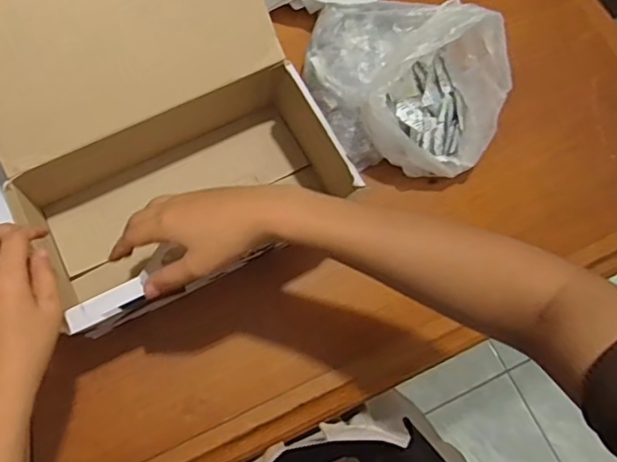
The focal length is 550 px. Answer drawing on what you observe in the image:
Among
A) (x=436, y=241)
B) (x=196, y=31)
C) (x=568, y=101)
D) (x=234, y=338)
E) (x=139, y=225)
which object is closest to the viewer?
(x=436, y=241)

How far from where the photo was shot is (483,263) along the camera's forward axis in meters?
0.37

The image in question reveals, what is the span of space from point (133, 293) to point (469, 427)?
104.4 centimetres

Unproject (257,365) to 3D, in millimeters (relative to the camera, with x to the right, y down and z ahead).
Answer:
(-53, 127, 548)

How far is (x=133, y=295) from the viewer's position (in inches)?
17.44

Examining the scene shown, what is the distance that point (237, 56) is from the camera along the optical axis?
1.684 feet

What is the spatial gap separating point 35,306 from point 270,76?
1.091 feet

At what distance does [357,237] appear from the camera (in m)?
0.38

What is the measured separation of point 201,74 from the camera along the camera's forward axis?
0.51 meters

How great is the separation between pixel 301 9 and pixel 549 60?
0.956ft

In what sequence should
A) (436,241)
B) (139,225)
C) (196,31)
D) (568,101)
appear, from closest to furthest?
(436,241), (139,225), (196,31), (568,101)

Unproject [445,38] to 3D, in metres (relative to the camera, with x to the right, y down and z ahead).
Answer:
(0.121, -0.176, 0.509)

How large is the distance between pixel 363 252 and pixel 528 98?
377mm

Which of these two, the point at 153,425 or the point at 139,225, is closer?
the point at 139,225

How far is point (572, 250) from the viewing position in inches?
25.79

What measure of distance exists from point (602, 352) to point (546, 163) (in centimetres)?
37.0

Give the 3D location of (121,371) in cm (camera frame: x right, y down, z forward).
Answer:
(-18.1, 13.5, 52.4)

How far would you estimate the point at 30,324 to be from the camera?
1.143ft

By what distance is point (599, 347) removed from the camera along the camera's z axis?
33.3cm

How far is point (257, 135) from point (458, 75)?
21.4 centimetres

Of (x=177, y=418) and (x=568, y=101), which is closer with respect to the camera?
(x=177, y=418)

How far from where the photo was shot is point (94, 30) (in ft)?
1.50
